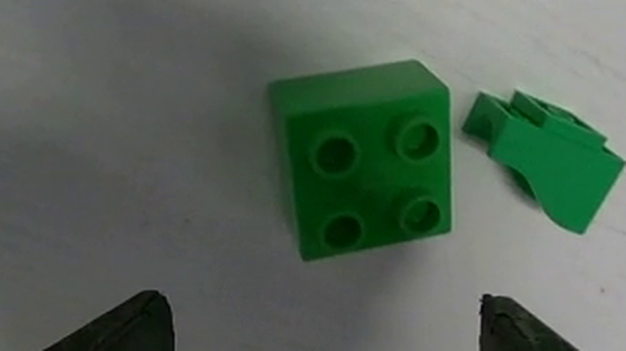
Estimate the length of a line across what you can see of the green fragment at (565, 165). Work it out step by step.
Real span ≈ 3.2 cm
Edges: (498, 98), (602, 202)
Span in pixels = √((602 - 498)² + (202 - 98)²) = 147 px
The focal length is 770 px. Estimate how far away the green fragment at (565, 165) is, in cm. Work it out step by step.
Depth = focal length × real span / span in pixels = 770 × 3.2 / 147 = 16.8 cm
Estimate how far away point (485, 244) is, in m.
0.186
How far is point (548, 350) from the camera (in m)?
0.111
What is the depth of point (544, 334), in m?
0.118
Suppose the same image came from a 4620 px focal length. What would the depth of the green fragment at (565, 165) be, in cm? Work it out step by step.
Depth = focal length × real span / span in pixels = 4620 × 3.2 / 147 = 100.6 cm
